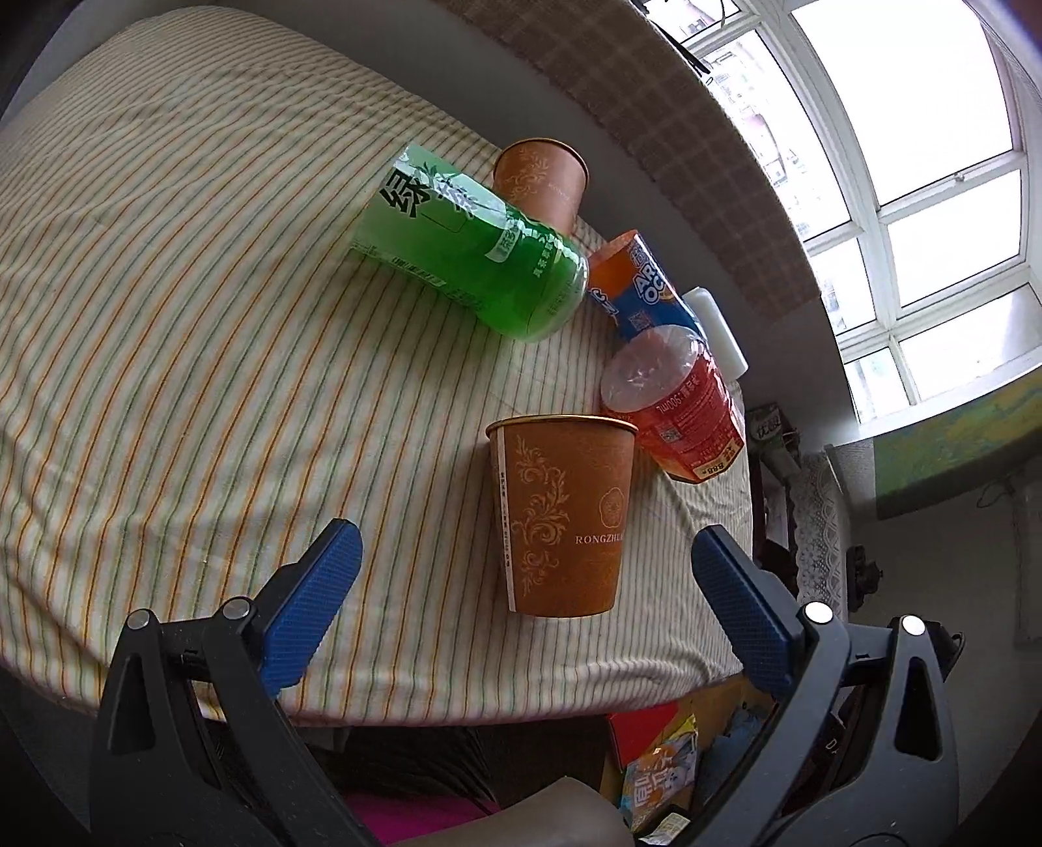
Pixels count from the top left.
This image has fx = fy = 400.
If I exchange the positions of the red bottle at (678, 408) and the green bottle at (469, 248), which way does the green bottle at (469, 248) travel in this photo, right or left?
right
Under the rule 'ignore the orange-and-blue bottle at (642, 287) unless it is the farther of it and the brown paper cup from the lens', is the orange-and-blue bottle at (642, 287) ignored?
no
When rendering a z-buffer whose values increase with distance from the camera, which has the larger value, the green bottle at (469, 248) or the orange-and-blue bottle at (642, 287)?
the orange-and-blue bottle
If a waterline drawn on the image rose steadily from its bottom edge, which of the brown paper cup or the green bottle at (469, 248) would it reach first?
the brown paper cup
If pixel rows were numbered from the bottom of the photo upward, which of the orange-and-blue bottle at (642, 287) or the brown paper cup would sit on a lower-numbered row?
the brown paper cup
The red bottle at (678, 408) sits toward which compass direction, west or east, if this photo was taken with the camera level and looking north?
east
